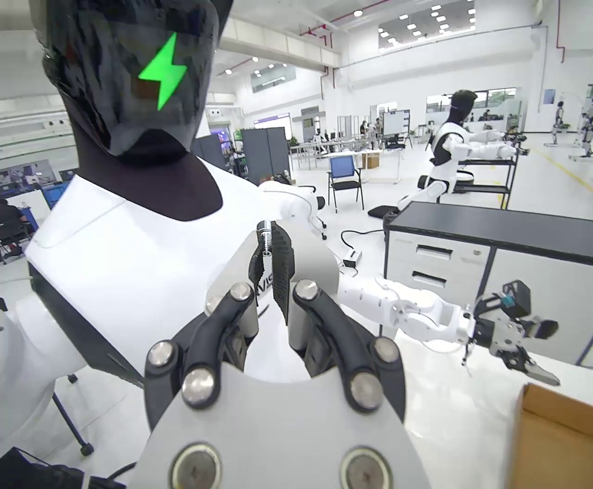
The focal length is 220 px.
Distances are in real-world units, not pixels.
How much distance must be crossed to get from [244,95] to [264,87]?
58.7 centimetres

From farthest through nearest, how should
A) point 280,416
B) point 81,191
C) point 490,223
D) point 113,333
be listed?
point 490,223 > point 81,191 > point 113,333 > point 280,416

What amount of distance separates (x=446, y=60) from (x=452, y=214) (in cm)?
678.8

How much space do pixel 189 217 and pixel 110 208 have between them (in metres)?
0.075

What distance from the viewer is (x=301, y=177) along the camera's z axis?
544.0 cm

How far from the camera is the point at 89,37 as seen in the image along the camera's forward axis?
6.11 inches

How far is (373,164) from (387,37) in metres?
3.709

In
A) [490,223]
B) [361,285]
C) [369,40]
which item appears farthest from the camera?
[369,40]

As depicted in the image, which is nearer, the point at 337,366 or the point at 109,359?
the point at 337,366

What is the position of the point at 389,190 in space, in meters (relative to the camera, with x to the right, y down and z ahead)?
(2.009, -0.859, 4.262)

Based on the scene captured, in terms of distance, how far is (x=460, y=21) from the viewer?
15.156 ft

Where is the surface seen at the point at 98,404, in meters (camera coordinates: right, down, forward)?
(-1.178, 1.073, 1.315)

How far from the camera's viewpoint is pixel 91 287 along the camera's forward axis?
7.71 inches

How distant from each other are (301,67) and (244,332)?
7541 mm

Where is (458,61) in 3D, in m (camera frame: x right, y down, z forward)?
(4.225, -4.206, 4.941)

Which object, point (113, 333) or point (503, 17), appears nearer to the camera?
point (113, 333)

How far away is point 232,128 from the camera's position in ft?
19.421

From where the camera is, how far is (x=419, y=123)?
19.502ft

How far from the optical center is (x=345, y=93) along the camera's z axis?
6799 mm

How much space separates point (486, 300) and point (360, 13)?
7615 millimetres

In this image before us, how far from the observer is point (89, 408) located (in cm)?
128.9

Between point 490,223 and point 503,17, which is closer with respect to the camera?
point 490,223

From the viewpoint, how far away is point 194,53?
0.201m
